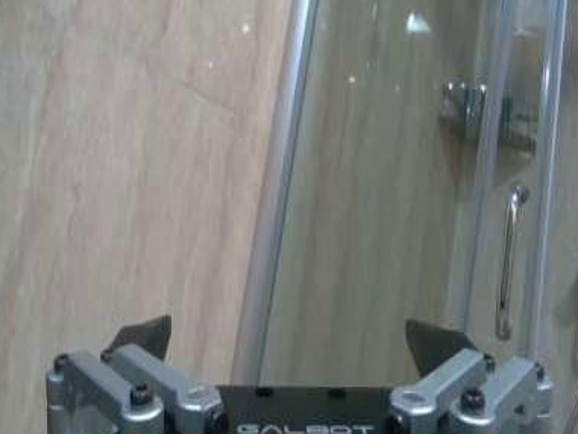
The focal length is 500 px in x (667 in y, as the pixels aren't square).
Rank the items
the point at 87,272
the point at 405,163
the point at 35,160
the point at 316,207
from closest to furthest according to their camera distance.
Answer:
the point at 35,160 → the point at 87,272 → the point at 405,163 → the point at 316,207

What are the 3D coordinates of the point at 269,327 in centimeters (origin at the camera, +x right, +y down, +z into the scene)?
(-3.7, 14.7, 89.6)

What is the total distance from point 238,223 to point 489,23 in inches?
18.55

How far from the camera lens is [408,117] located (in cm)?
78.7

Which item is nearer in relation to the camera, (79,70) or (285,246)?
(79,70)

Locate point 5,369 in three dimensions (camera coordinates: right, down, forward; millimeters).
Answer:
(-361, 145, 618)

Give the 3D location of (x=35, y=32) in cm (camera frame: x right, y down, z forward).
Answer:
(-32.7, -17.8, 60.6)

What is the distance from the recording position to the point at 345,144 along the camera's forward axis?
0.856 meters

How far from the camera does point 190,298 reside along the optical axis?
32.22 inches

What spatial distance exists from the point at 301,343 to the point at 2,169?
50.0cm

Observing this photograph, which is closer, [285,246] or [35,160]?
[35,160]

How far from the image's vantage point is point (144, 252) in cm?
75.1

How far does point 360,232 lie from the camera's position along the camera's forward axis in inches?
31.78

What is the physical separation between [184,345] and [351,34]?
50.7 centimetres

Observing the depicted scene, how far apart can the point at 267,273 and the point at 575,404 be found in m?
0.889

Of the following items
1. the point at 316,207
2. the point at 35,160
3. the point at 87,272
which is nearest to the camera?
the point at 35,160

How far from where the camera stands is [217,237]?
851 mm

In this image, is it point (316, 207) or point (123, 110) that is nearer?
point (123, 110)

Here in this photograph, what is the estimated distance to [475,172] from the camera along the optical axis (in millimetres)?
698

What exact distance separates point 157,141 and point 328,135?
0.309m

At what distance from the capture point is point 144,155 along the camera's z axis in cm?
73.7

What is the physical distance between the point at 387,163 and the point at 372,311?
0.177m

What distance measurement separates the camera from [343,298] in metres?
0.808
